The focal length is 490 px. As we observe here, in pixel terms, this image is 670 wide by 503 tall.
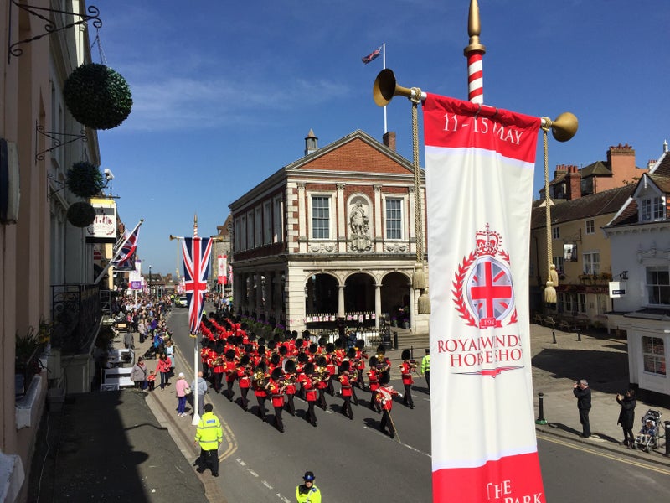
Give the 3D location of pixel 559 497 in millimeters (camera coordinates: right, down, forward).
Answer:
(4405, 4815, 9570)

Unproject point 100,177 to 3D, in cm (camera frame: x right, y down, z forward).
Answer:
(-624, -197, 1298)

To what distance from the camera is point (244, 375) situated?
16547 millimetres

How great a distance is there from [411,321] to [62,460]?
26.1m

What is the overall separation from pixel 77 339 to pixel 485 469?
1187 cm

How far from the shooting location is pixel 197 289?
14.2 metres

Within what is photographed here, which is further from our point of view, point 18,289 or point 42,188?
point 42,188

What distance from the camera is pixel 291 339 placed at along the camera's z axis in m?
22.5

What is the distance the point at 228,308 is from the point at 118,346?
22.4 meters

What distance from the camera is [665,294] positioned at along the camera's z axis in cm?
1788

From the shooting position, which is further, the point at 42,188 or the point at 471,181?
the point at 42,188

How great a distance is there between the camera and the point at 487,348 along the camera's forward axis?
14.4 ft

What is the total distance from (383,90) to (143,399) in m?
11.5

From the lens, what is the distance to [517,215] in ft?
16.1

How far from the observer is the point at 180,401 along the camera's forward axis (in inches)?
622

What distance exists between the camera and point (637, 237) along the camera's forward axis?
19062mm

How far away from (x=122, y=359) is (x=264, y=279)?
18126 millimetres

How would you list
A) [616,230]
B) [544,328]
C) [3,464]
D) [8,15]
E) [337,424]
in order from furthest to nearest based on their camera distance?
[544,328]
[616,230]
[337,424]
[8,15]
[3,464]

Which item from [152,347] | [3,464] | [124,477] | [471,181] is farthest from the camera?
[152,347]

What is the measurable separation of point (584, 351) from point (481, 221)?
25902mm

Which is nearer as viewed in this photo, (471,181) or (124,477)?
(471,181)

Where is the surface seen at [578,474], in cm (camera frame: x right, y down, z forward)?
(538, 494, 1080)

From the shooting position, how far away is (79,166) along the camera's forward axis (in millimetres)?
12672
